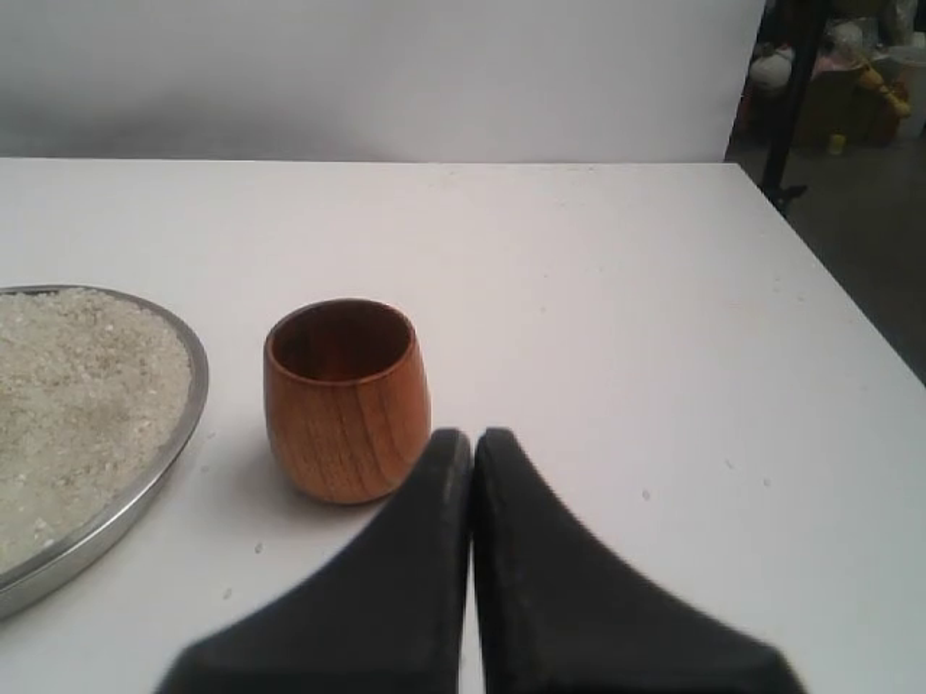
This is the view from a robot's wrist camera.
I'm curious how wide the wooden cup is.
Approx. 0.076 metres.
